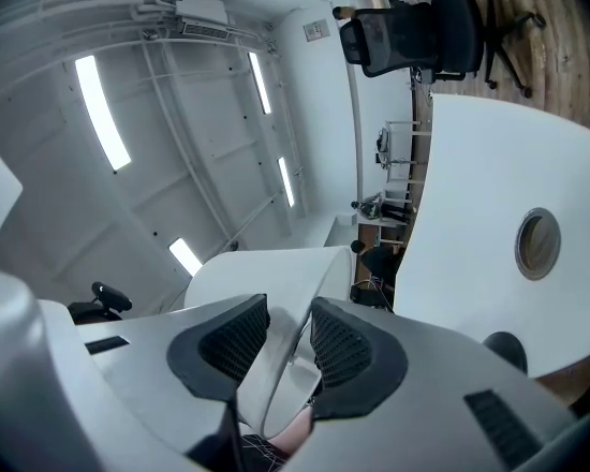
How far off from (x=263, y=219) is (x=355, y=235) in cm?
311.0

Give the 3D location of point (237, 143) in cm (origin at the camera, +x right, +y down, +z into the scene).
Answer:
(-111.6, -179.7, 274.3)

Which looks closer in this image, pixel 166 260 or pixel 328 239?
pixel 166 260

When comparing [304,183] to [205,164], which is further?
[304,183]

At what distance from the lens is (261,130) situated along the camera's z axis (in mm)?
2878

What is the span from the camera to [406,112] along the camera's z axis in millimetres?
2498

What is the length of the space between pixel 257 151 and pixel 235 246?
86.41 inches

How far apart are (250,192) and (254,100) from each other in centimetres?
191.5

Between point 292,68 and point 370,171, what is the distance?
316.0 cm

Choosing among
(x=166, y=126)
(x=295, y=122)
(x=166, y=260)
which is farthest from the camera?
(x=295, y=122)

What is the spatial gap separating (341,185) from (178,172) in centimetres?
390.7

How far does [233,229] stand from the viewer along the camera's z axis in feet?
10.113

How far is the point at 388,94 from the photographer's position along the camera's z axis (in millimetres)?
2393

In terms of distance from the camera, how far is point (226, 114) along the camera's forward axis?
234.1 centimetres

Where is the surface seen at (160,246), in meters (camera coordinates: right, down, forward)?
(-2.003, 0.197, 2.003)

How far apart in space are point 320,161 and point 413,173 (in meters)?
2.368

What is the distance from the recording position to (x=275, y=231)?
4454mm

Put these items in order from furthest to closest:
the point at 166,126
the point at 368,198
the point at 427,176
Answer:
the point at 368,198 > the point at 166,126 > the point at 427,176

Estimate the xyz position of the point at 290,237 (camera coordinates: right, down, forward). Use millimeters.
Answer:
(-138, 49, 4701)

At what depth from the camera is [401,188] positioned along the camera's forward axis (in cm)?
374.4

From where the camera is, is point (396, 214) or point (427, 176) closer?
point (427, 176)

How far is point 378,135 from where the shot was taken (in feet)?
10.203

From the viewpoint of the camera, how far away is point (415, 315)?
0.411 m
